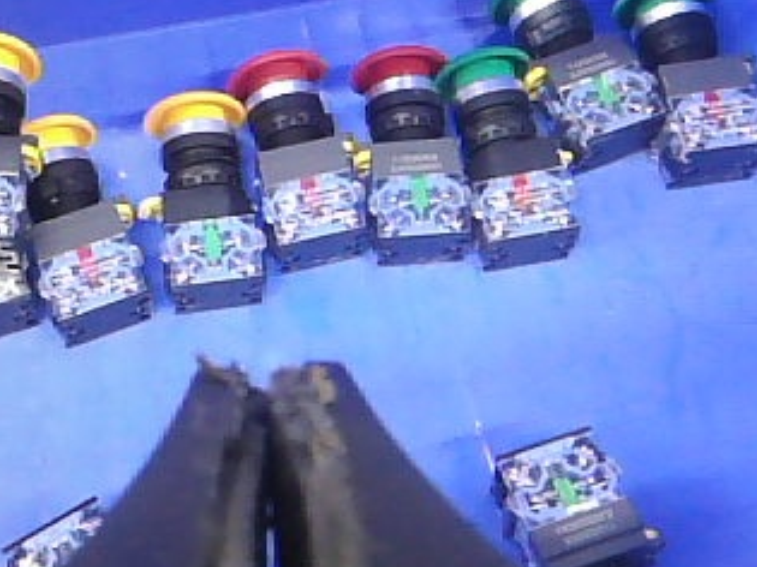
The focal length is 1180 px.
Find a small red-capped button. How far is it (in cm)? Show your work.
Pixel: (402, 58)
Edges: (352, 76), (443, 53)
Apparent size = √((443 - 352)² + (76 - 53)²) = 94 px
Actual size ≈ 3.5 cm
Distance = focal length · actual size / apparent size = 1180 · 3.5 / 94 = 43.9 cm
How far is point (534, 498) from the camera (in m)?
0.36
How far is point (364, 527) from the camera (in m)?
0.08
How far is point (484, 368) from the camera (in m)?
0.41
